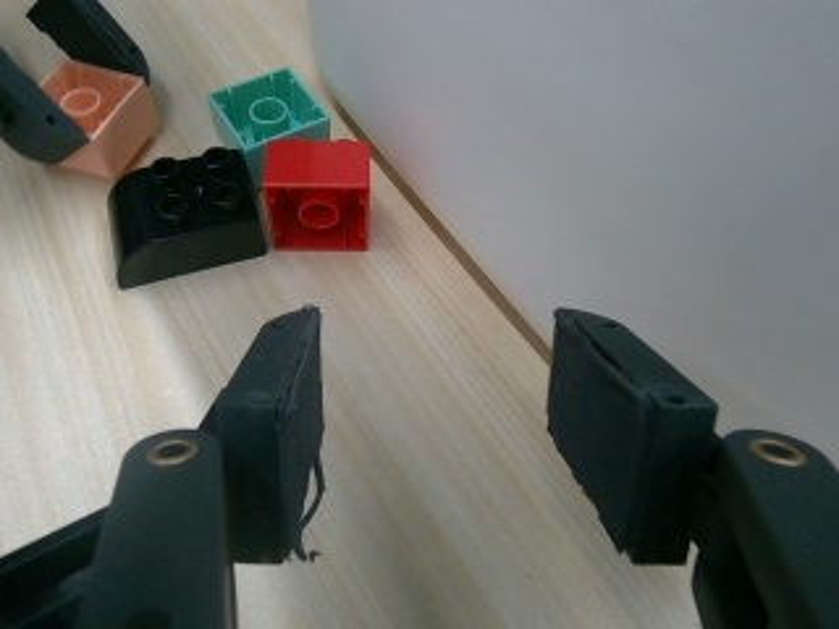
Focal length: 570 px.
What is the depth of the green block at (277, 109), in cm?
20.6
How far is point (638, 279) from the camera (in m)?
0.123
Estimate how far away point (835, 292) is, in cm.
9.1
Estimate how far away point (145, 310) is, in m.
0.177
